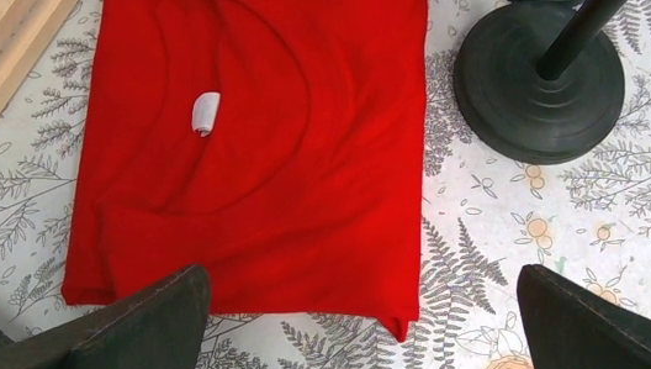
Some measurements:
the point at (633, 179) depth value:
32 centimeters
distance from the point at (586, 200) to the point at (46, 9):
36 centimeters
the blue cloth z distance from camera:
blue cloth not visible
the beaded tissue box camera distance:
can't see any beaded tissue box
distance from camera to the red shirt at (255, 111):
32 centimeters
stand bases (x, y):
(538, 87)
